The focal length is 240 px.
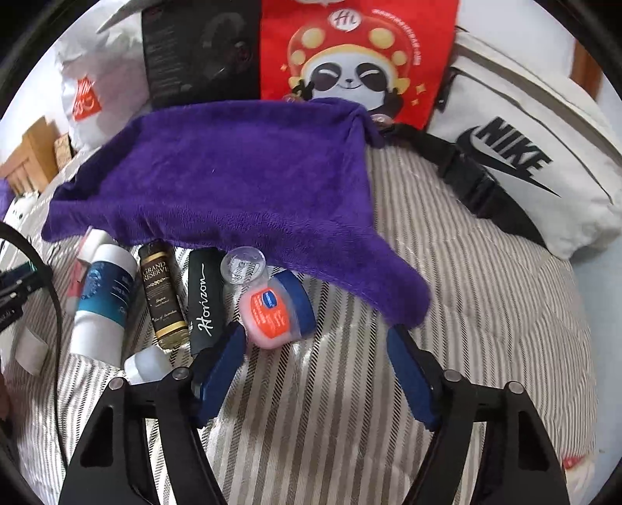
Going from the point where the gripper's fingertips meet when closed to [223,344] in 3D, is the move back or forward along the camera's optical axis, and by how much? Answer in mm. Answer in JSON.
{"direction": "back", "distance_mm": 42}

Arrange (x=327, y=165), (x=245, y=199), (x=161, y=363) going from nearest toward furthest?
(x=161, y=363), (x=245, y=199), (x=327, y=165)

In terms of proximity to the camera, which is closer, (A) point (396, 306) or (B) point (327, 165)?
(A) point (396, 306)

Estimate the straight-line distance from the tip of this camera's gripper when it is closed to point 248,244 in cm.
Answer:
6.4

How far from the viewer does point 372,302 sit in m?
0.136

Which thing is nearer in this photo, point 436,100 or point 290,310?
point 290,310

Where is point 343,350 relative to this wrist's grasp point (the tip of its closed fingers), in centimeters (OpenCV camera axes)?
(1.4, 1.1, -0.5)

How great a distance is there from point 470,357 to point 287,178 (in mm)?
198

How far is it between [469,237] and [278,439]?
0.214 m

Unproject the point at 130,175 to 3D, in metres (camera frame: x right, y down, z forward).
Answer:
(-0.214, -0.102, 0.199)

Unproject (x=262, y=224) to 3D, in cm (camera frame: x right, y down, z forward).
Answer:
(-2.9, -2.1, 12.4)

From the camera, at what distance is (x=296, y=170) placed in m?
0.206

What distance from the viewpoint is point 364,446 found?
3.69 inches

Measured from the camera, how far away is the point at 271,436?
0.095 meters

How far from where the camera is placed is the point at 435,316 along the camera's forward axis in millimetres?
138

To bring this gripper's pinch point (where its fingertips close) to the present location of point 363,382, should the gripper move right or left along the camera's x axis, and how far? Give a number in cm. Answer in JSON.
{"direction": "right", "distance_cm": 2.4}

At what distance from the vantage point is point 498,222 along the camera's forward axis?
199 millimetres

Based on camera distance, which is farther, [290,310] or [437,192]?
[437,192]

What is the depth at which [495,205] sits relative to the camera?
187 millimetres

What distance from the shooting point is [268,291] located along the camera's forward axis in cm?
12.0

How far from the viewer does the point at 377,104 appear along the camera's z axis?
0.805ft

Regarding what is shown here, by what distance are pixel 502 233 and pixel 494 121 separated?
130 mm

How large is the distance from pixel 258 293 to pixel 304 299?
0.024 metres

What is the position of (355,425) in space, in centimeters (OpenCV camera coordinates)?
(2.0, 8.2, 10.0)

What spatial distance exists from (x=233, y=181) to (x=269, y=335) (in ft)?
0.471

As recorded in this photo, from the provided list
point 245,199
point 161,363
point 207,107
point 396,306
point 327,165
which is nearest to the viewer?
point 161,363
